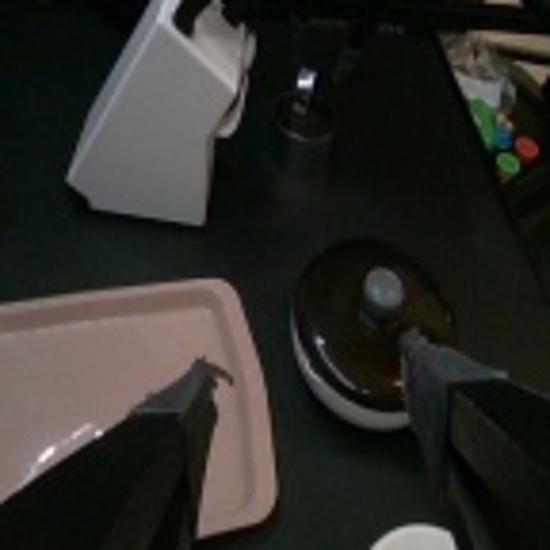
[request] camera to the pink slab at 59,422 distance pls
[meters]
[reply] Depth: 0.389 m.
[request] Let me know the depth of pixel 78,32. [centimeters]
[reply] It's about 62.6 cm away.
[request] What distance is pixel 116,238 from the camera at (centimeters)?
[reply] The depth is 48.2 cm.
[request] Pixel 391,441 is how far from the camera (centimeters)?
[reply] Depth: 40.7 cm.
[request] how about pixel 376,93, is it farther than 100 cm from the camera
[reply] No.
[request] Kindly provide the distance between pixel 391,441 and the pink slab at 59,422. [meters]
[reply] Roughly 0.220 m in a straight line.
